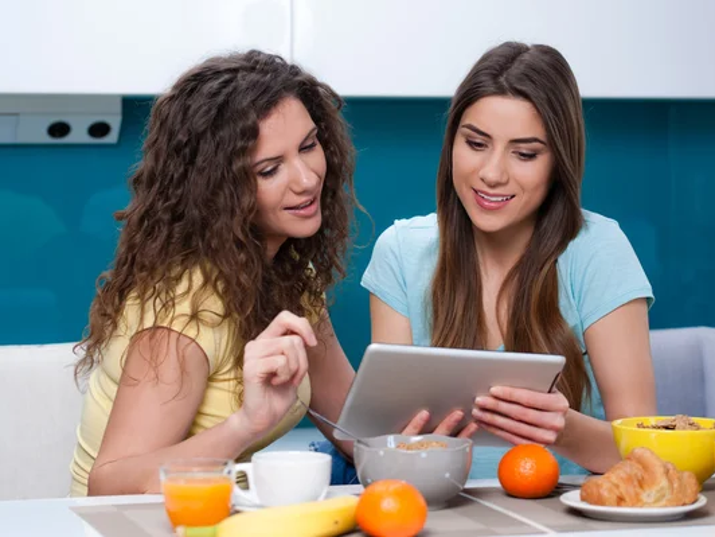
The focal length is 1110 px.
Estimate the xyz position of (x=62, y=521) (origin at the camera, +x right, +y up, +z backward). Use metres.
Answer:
(-0.35, -0.30, -1.30)

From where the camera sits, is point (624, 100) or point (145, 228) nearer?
point (145, 228)

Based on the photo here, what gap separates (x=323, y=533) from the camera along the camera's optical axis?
119 cm

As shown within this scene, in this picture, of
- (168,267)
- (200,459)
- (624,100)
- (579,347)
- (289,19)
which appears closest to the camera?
(200,459)

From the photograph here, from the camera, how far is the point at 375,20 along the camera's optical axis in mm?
2471

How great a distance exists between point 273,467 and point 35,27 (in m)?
1.44

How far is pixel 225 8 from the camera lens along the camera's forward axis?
241 centimetres

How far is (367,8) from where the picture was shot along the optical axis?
2.46 metres

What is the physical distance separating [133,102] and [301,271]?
3.20 ft

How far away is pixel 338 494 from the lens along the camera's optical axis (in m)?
1.41

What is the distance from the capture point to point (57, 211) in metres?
2.73

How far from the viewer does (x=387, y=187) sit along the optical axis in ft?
9.52

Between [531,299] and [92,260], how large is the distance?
1231mm

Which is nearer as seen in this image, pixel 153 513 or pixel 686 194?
pixel 153 513

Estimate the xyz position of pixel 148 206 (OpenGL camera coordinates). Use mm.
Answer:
(-328, 97, -1743)

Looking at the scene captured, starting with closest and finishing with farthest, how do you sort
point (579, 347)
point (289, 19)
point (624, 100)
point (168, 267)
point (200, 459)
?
1. point (200, 459)
2. point (168, 267)
3. point (579, 347)
4. point (289, 19)
5. point (624, 100)

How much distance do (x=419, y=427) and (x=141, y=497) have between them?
384 mm

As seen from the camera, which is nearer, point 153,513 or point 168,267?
point 153,513

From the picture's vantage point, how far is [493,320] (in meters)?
2.07

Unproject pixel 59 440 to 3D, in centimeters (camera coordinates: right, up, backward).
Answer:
(-56, -32, -209)

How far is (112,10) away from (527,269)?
1.05 meters

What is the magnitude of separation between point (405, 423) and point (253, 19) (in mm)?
1194

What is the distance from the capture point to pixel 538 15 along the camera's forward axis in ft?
8.27
